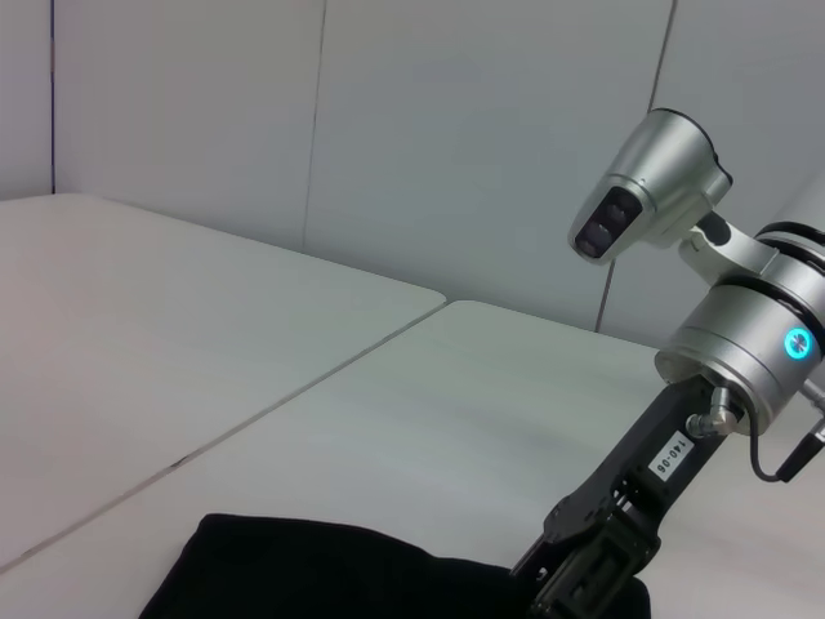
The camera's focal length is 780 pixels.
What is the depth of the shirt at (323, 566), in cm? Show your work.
Actual size ~ 16.8 cm
Edge pixels: (174, 566), (499, 566)
Apparent size = 499 - 174 = 325 px
Depth = focal length * actual size / apparent size = 780 * 16.8 / 325 = 40.3 cm
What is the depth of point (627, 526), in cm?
36.2
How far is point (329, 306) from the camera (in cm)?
80.8
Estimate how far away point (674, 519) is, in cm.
51.5
